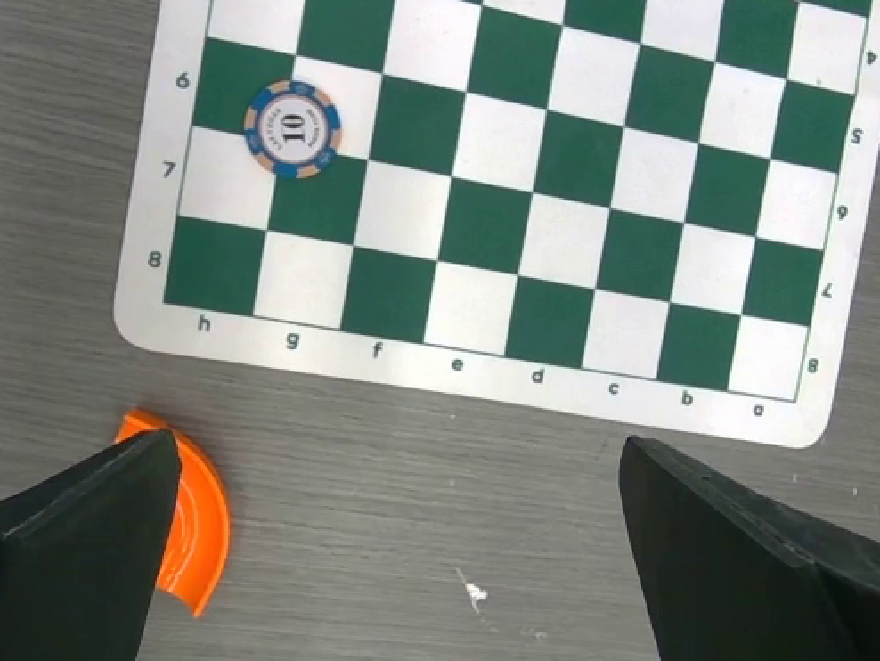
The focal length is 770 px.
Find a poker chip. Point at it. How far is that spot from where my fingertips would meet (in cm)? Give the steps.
Where the fingertips would meet: pixel (393, 446), depth ≈ 14.9 cm
Poker chip: pixel (291, 127), depth ≈ 32.1 cm
Forward = object depth - fingertip depth = 32.1 - 14.9 = 17.2 cm
Right of the fingertips ≈ -4.6 cm
Down from the fingertips ≈ -11.2 cm
Distance = √(forward² + right² + down²) = √(17.2² + (-4.6)² + (-11.2)²) = 21.0 cm
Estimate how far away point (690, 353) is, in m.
0.360
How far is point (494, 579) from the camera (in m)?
0.355
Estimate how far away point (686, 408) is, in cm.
36.2
